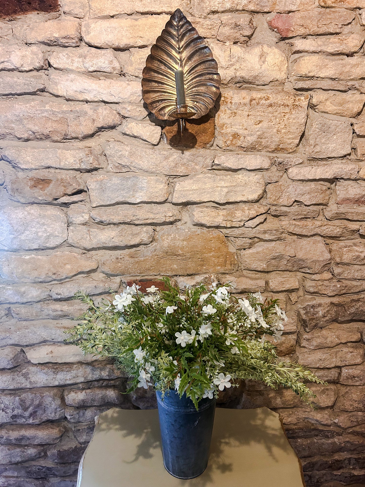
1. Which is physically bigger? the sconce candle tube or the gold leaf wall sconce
The gold leaf wall sconce
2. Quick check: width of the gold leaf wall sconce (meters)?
0.24m
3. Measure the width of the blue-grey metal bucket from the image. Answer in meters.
0.14m
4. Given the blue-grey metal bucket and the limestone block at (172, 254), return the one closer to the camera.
The blue-grey metal bucket
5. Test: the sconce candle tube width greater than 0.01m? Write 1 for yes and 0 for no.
1
